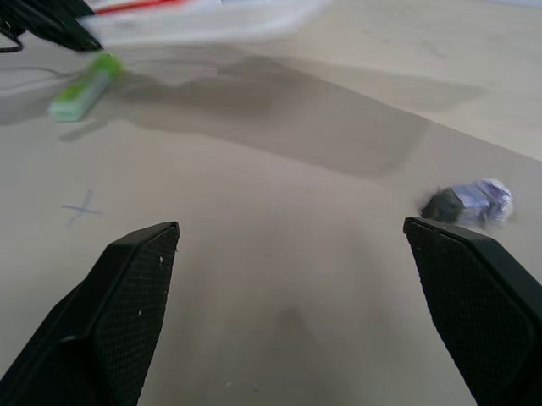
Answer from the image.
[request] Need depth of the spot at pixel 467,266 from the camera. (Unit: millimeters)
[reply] Estimated at 72 millimeters.
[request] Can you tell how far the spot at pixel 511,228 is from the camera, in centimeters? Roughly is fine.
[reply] Somewhere near 19 centimeters.
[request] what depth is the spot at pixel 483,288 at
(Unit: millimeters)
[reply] The depth is 66 millimeters.
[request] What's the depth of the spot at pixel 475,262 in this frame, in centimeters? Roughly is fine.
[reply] That's 7 centimeters.
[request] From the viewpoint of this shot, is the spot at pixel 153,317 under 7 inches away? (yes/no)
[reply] Yes
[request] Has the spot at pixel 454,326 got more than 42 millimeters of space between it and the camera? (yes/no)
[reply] Yes
